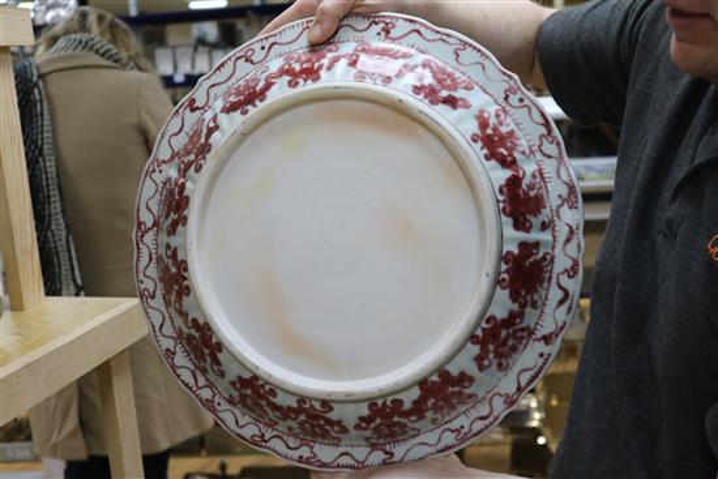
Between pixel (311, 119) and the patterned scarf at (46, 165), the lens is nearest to pixel (311, 119).
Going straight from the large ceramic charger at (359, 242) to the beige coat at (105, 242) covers 51.2 inches.
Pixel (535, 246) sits 46.8 inches from the camera.
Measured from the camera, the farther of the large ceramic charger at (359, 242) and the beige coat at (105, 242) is the beige coat.
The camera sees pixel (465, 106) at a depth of 47.1 inches.
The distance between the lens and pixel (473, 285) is 46.0 inches.
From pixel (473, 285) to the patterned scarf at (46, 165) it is 52.0 inches.
